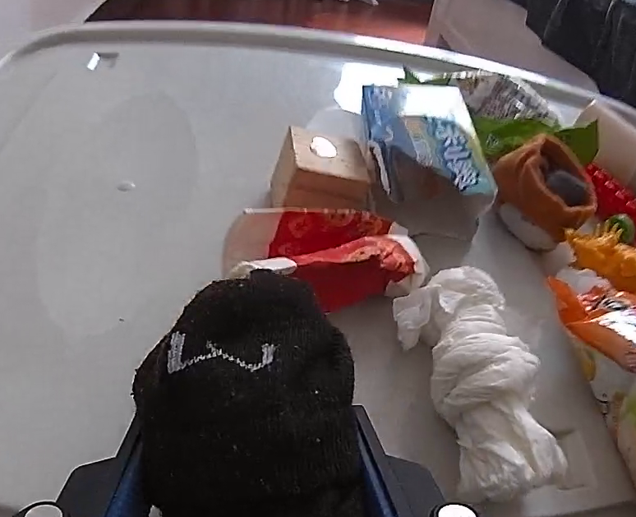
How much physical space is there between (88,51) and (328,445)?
0.36 metres

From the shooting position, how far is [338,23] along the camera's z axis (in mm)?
1562

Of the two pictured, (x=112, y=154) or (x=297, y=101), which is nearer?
(x=112, y=154)

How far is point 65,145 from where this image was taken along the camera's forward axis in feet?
0.81

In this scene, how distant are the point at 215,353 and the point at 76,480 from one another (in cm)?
3.9

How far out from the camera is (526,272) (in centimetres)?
23.7

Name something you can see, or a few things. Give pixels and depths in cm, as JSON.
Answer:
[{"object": "wooden block", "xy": [320, 167], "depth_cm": 21.1}, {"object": "white plastic lid", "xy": [53, 163], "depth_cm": 23.3}, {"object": "brown sock", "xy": [550, 179], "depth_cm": 23.6}, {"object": "crumpled white tissue", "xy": [480, 376], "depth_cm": 14.3}, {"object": "red wrapper", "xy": [332, 253], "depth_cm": 17.9}, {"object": "black sock", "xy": [258, 467], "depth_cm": 8.6}]

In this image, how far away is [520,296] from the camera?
22.3 cm

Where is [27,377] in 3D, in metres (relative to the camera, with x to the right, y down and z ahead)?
(-0.097, 0.039, 0.146)

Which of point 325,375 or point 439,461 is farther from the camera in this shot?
point 439,461

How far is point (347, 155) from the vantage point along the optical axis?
0.727 feet

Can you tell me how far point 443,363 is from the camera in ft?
0.50

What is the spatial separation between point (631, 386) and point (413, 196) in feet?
0.40

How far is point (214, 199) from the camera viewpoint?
232 mm

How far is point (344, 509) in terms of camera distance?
3.45 inches

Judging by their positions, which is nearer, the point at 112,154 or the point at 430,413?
the point at 430,413

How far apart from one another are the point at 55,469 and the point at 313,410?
0.293ft

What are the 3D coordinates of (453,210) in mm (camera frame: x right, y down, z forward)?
(61, -22, 221)
